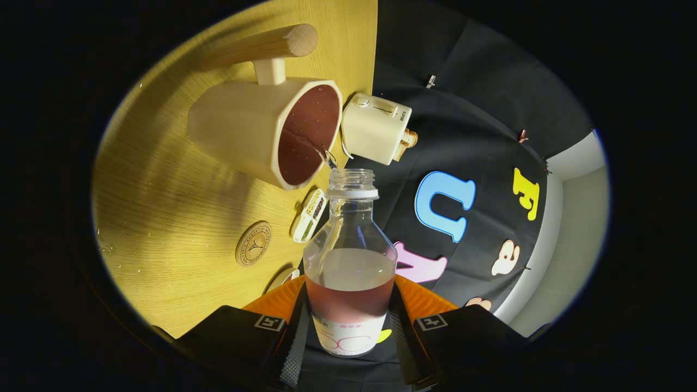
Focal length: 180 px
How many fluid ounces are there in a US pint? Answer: There are 16 US fluid ounces in a US pint.
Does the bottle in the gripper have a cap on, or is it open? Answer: The bottle is open, with no cap on its neck.
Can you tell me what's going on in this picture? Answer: A gripper holds a clear plastic bottle partly filled with pinkish liquid near a cream container with a wooden handle, with a wood-grain surface and colourful letters on black cloth around them.
In terms of distance to the camera, which is greater: pixel (x=474, y=104) or the point @ (x=253, y=243)? Reply in plain English. Answer: Pixel (x=474, y=104), by depth.
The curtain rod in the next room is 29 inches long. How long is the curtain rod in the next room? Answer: 29 inches
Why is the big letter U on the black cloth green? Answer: The letter U is actually blue, not green.
Find the real distance, not the image one, between the bottle @ (x=349, y=267) and pixel (x=474, y=104). Reply in plain English. Answer: Just about 1.203 m.
From the camera's point of view, how much farther is pixel (x=242, y=228) than the point @ (x=262, y=130)? Reply in plain English. Answer: That's about 0.141 m.
Say whether the point @ (x=375, y=128) is located less than 0.2 m from the camera that shot this. Answer: no
